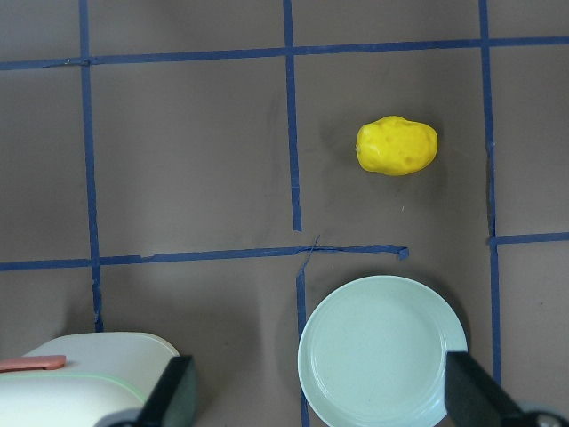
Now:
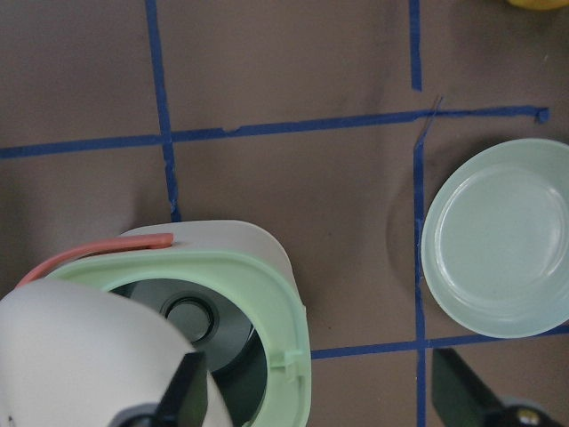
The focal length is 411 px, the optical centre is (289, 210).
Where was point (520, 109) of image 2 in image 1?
[383, 248]
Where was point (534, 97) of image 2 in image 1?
[395, 238]
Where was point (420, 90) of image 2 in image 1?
[300, 230]
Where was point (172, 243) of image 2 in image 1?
[65, 363]
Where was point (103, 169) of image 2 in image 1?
[43, 284]
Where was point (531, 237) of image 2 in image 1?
[396, 355]
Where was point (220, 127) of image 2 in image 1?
[138, 255]
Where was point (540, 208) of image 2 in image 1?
[402, 330]
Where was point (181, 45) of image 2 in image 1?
[112, 192]
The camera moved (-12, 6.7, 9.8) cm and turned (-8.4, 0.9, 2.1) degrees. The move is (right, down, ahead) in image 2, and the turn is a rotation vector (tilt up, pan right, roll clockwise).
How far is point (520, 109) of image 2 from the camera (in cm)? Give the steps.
In image 1: (383, 248)
Lens distortion: small
Without the rotation = (383, 248) rotated by (8.4, -0.9, -2.1) degrees = (376, 184)
Disparity in x = 376 - 520 = -144 px
Pixels from centre = 376 - 289 = 87 px
Depth = (focal length * move right - pixels from centre * move ahead) / disparity = (411 * (-12) - 87 * 9.8) / (-144) = (-4932 - 852.6) / (-144) = -5784.6 / (-144) = 40.2 cm
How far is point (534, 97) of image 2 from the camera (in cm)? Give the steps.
In image 1: (395, 238)
Lens distortion: small
Without the rotation = (395, 238) rotated by (8.4, -0.9, -2.1) degrees = (388, 174)
Disparity in x = 388 - 534 = -146 px
Pixels from centre = 388 - 289 = 99 px
Depth = (focal length * move right - pixels from centre * move ahead) / disparity = (411 * (-12) - 99 * 9.8) / (-146) = (-4932 - 970.2) / (-146) = -5902.2 / (-146) = 40.4 cm
